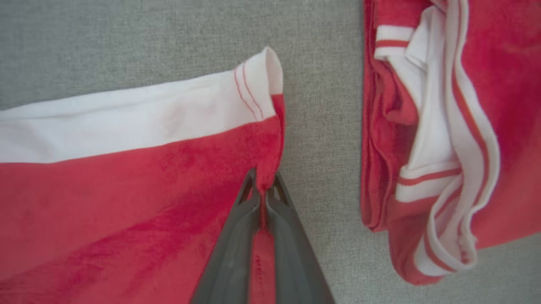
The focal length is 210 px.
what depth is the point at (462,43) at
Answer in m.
0.085
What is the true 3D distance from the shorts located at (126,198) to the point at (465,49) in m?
0.187
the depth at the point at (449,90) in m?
0.095
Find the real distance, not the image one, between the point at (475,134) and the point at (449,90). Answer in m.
0.024
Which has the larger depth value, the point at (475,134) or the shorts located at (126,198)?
shorts located at (126,198)
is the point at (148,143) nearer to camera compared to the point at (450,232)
no
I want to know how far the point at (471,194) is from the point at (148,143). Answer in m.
0.161
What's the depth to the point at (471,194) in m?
0.089
